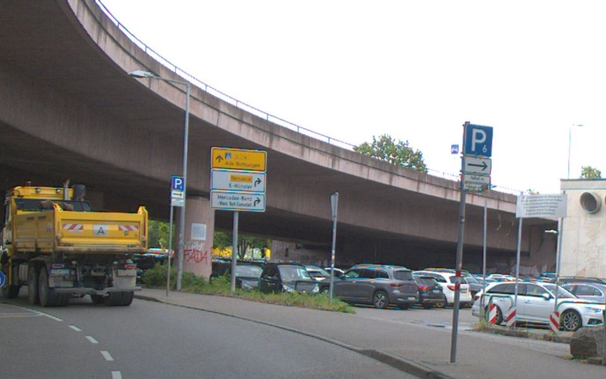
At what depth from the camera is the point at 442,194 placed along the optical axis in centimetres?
6772

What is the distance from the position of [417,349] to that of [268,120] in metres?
36.9

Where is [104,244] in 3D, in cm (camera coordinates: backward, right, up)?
(-2925, -534, -144)

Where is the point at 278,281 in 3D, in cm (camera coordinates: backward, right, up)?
(-3754, -85, -307)

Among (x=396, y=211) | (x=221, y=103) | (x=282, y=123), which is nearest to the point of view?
(x=221, y=103)

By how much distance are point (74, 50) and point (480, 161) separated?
25.0 meters

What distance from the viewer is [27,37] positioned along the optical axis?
118 ft

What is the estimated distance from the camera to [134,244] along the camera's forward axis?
2967cm

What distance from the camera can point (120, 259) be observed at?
3006 centimetres

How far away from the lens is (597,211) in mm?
57238

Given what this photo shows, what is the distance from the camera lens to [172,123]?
4868 cm

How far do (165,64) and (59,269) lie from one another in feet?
55.1

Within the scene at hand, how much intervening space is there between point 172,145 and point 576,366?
39806 millimetres

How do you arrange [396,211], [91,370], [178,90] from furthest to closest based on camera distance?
[396,211] → [178,90] → [91,370]

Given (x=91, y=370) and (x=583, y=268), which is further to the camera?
(x=583, y=268)

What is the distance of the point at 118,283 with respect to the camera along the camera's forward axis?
98.0 feet

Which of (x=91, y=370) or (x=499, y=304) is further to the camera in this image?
(x=499, y=304)

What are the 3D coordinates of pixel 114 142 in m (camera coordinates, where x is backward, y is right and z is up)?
(-48.70, -8.39, 1.96)

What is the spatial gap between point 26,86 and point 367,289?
49.6 feet

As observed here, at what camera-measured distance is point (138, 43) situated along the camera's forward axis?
4176 centimetres

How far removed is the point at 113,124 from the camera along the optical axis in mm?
48776

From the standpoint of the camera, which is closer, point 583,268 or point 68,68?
point 68,68

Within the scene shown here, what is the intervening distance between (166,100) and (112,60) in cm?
588
